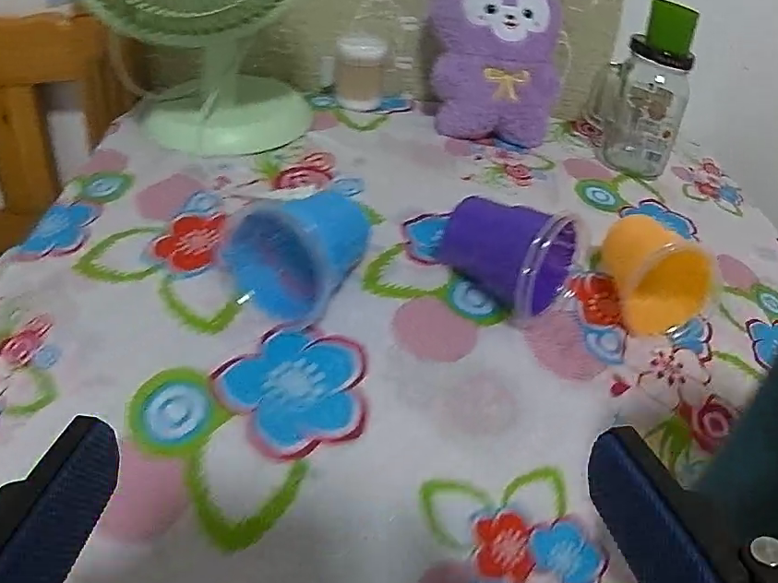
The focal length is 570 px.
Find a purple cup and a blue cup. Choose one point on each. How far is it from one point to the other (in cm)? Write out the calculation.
Purple cup: pixel (516, 254), depth ≈ 33.0 cm
Blue cup: pixel (285, 279), depth ≈ 35.9 cm
Gap in the image plane ≈ 14.1 cm
Depth gap = 35.9 − 33.0 = 2.9 cm
Distance = √(gap in the image plane² + depth gap²) = √(14.1² + 2.9²) = 14.4 cm
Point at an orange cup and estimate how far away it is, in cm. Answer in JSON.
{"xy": [659, 304], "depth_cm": 36.7}
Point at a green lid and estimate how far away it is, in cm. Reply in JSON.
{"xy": [669, 25], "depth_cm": 46.2}
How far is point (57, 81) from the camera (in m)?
0.596
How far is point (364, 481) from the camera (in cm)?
26.3
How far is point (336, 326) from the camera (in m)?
0.348
